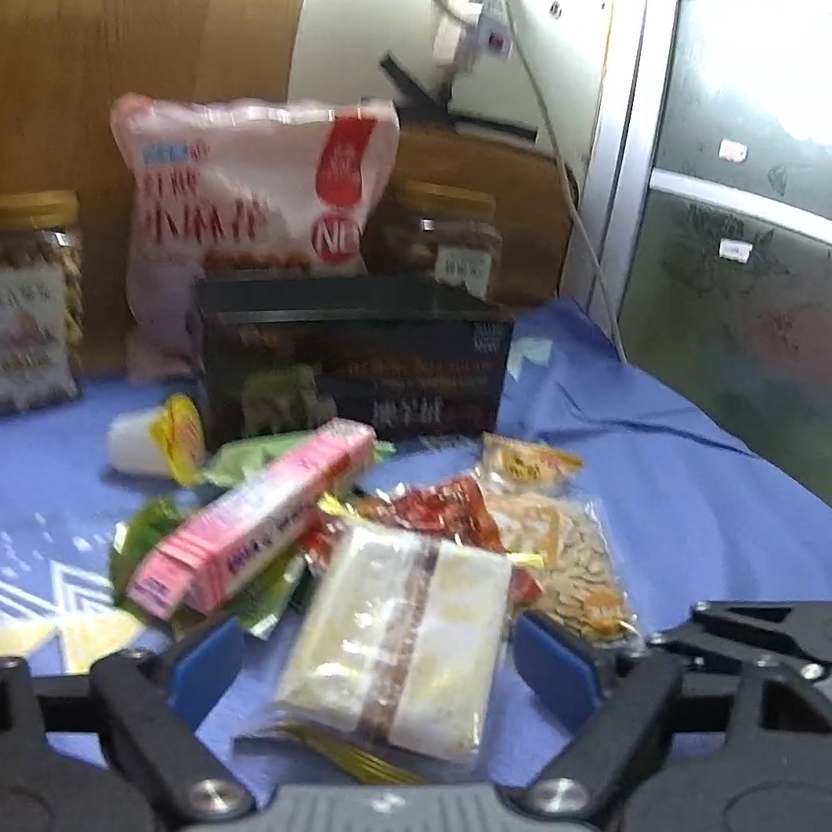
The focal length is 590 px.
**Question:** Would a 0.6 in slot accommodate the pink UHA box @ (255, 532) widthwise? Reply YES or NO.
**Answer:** NO

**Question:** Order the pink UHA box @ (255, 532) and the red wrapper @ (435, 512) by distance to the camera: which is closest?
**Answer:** the pink UHA box

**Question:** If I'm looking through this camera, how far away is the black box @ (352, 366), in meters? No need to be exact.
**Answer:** 0.35 m

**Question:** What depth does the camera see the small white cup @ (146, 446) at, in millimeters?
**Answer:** 286 mm

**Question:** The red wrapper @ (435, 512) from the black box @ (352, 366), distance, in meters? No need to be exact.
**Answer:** 0.13 m

